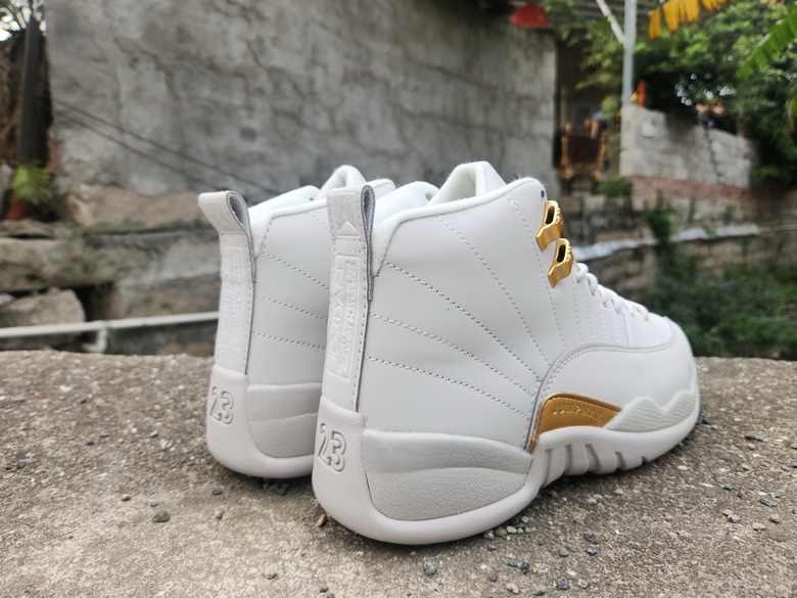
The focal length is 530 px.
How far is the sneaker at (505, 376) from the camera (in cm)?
31.8
